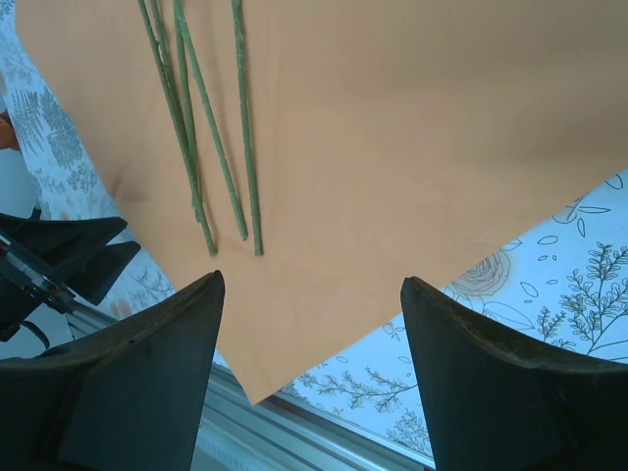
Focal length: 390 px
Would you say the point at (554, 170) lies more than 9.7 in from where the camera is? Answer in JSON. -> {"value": false}
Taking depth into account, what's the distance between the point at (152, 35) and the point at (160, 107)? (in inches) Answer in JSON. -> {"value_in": 2.3}
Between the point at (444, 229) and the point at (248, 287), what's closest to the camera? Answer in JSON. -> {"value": "point at (444, 229)"}
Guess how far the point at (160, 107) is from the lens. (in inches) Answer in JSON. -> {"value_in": 13.7}
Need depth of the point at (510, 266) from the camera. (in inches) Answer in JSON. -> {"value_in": 7.8}
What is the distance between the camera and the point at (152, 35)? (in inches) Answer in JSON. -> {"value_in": 12.3}
